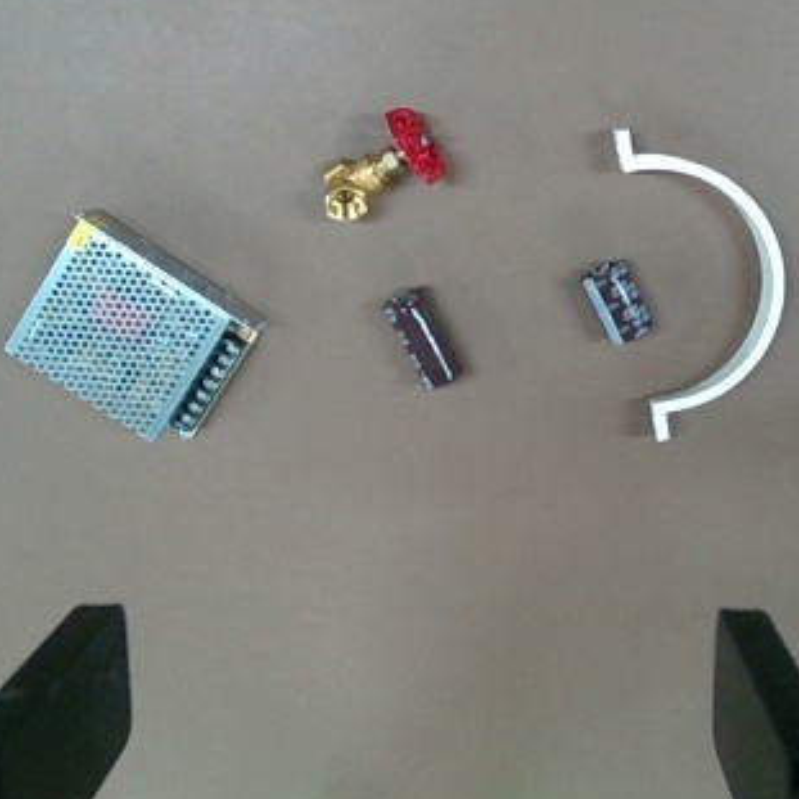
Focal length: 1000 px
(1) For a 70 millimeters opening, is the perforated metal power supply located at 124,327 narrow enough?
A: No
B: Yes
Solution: A
